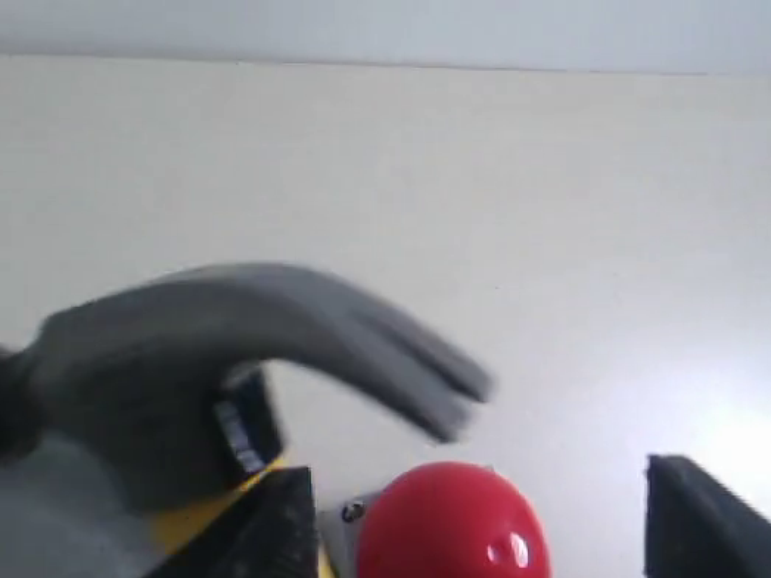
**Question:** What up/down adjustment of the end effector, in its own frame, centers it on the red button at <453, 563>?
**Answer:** down: 0.124m

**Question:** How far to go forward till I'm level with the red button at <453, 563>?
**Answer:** 0.141m

